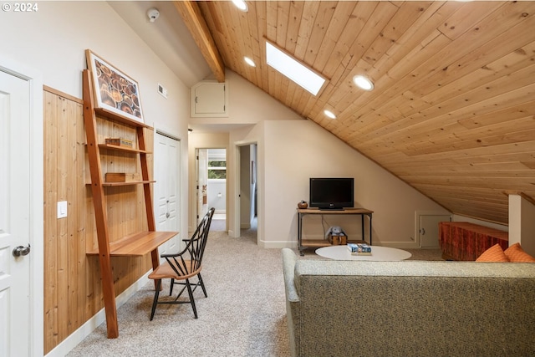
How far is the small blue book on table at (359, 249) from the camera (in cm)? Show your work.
Edge pixels: (347, 249), (371, 249)
Physical span ≈ 27.6 cm
Span in pixels = 371 - 347 = 24 px
Focal length ≈ 250 px
Distance = focal length × physical span / span in pixels = 250 × 27.6 / 24 = 287.5 cm
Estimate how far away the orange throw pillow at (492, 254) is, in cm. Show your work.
Edge pixels: (475, 260), (508, 260)
Physical span ≈ 23.8 cm
Span in pixels = 508 - 475 = 33 px
Distance = focal length × physical span / span in pixels = 250 × 23.8 / 33 = 180.3 cm
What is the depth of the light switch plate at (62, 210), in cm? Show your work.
Edge pixels: (62, 200), (62, 218)
Physical span ≈ 13.0 cm
Span in pixels = 218 - 200 = 18 px
Distance = focal length × physical span / span in pixels = 250 × 13.0 / 18 = 180.6 cm
